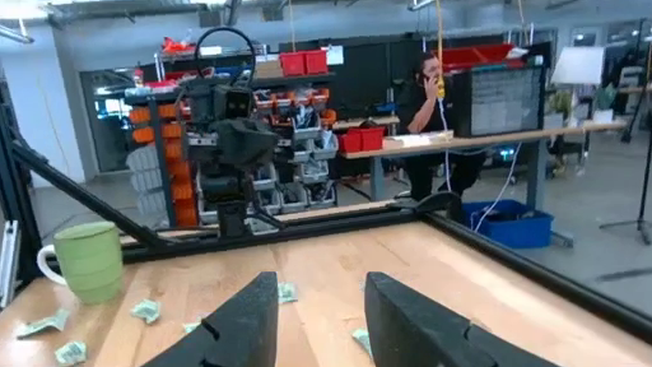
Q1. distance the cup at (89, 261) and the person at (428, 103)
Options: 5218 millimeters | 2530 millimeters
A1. 2530 millimeters

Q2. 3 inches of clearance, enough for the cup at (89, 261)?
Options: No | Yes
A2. No

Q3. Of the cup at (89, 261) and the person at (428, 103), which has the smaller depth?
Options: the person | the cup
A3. the cup

